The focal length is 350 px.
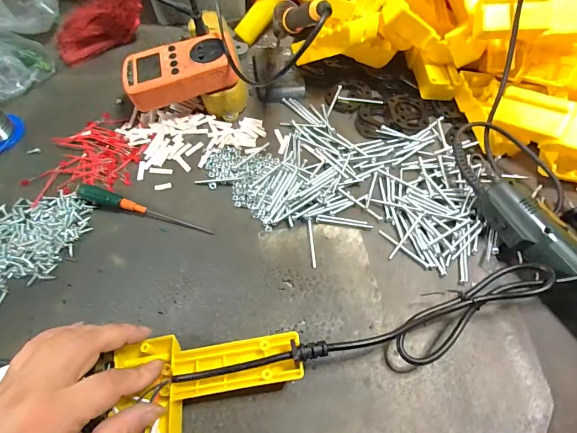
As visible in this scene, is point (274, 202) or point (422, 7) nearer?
point (274, 202)

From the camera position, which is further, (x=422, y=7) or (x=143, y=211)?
(x=422, y=7)

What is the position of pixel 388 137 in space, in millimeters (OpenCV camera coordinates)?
(121, -95, 428)

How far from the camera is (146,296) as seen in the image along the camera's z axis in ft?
1.034

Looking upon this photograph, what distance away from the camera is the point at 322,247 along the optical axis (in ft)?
1.121

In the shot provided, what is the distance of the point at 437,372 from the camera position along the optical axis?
0.956 feet

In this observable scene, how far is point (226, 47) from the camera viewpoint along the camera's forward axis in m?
0.385

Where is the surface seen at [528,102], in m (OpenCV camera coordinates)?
(0.263, -0.125, 0.393)

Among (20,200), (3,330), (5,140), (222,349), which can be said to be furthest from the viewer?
(5,140)

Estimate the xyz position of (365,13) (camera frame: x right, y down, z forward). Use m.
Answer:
(0.102, -0.270, 0.469)

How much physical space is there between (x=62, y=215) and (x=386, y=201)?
33.5 cm

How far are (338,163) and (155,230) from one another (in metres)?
0.209

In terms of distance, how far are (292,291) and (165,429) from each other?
0.141 m

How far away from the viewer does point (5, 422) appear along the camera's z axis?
19.5 cm

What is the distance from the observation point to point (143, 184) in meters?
0.381

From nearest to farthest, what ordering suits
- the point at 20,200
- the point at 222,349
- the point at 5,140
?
the point at 222,349 → the point at 20,200 → the point at 5,140

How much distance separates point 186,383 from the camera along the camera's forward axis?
0.835 feet

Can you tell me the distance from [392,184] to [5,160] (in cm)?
43.8

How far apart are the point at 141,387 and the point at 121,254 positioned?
0.445ft

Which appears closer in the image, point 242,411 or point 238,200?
point 242,411

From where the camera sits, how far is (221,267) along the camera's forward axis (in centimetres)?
33.3

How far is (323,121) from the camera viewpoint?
1.439 feet

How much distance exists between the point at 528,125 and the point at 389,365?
0.992 ft
